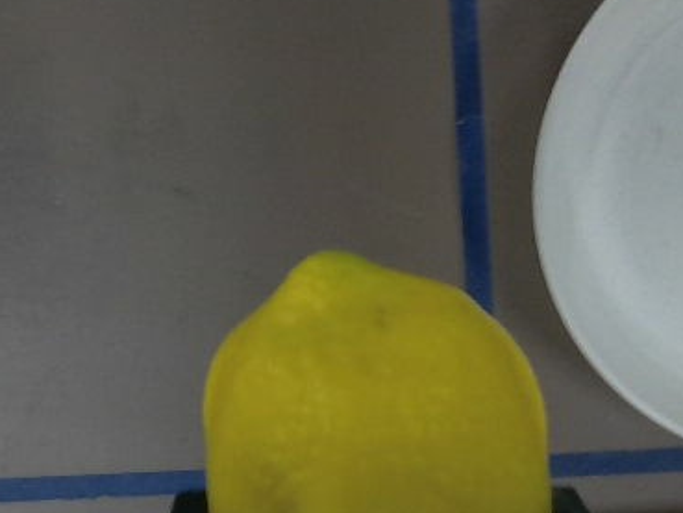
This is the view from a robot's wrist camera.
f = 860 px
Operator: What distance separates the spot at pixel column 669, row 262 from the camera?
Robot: 32.5 centimetres.
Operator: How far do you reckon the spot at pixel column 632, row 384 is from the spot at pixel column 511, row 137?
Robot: 9.9 centimetres.
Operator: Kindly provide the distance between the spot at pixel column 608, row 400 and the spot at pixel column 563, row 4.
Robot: 15.1 centimetres.
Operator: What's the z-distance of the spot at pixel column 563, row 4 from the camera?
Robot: 31.2 centimetres.
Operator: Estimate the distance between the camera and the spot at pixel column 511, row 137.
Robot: 32.0 centimetres.
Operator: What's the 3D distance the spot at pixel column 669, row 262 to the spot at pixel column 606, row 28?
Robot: 9.1 centimetres.
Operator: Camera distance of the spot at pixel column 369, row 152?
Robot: 32.0 centimetres.
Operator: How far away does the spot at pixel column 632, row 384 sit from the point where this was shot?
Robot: 31.4 centimetres.
